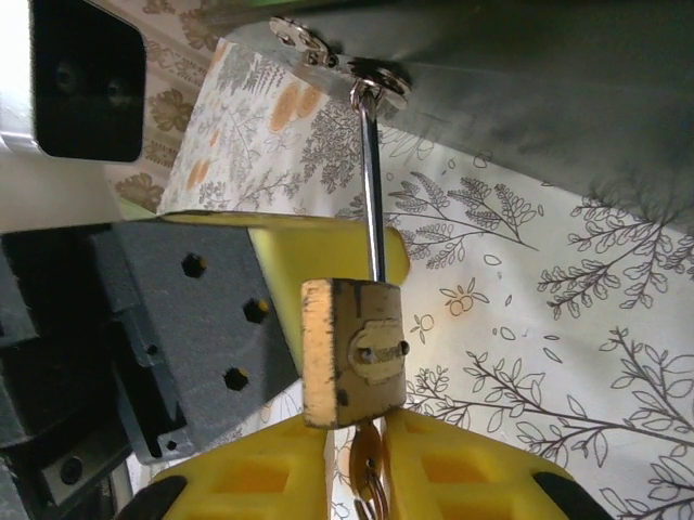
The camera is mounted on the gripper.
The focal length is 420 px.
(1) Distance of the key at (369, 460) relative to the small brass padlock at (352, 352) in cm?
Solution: The distance is about 3.0 cm.
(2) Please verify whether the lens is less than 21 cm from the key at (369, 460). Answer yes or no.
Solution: yes
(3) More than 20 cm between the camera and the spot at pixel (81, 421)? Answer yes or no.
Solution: no
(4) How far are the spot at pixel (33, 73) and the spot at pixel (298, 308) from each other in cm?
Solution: I'd say 8.5 cm.
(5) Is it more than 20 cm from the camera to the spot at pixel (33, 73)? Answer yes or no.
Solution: no
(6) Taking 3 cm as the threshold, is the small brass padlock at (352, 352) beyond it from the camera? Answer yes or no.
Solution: yes
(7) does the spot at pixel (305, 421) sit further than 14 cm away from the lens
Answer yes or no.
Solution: no
